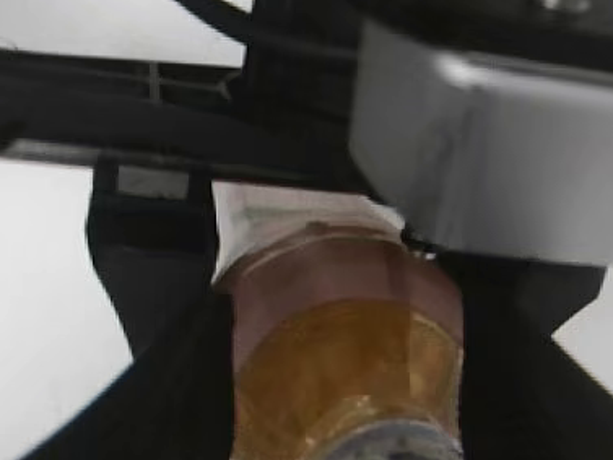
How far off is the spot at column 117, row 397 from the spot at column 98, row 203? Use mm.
Roughly 66mm.
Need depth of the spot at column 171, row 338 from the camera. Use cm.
Roughly 10.2cm from the viewpoint.
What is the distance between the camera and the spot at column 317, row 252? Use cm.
About 15.9cm from the camera.
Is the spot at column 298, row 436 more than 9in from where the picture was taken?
no
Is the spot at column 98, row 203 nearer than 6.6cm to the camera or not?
no
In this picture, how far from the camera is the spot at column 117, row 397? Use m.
It's 0.090m away.
